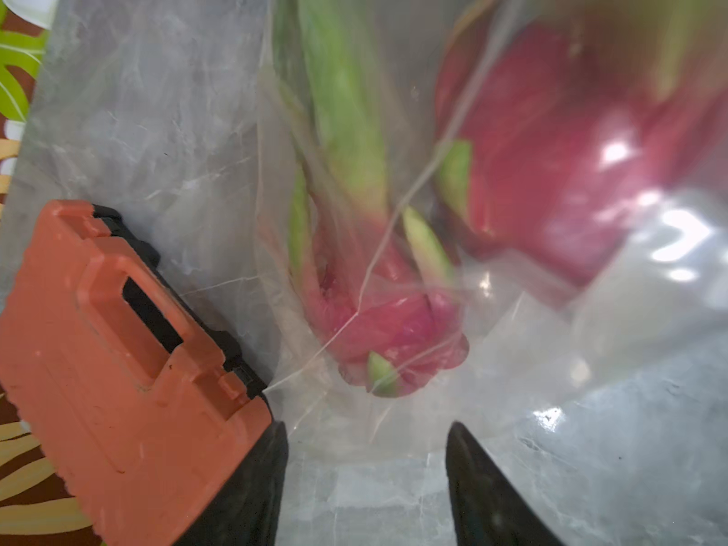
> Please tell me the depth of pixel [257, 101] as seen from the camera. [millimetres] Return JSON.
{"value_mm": 255}
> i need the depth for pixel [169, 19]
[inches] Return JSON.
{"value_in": 11.0}
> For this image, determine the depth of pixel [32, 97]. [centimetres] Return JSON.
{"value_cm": 35.5}
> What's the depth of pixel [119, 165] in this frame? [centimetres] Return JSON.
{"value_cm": 31.0}
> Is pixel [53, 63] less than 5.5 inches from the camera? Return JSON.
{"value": false}
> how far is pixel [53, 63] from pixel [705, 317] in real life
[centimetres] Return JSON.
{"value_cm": 60.7}
